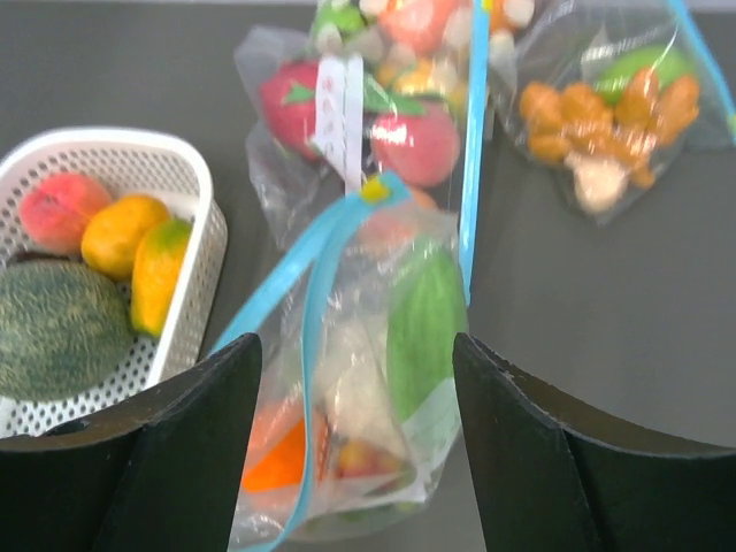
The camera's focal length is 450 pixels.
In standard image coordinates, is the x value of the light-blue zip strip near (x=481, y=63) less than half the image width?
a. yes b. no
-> b
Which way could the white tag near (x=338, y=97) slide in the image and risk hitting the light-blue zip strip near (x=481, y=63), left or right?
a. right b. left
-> a
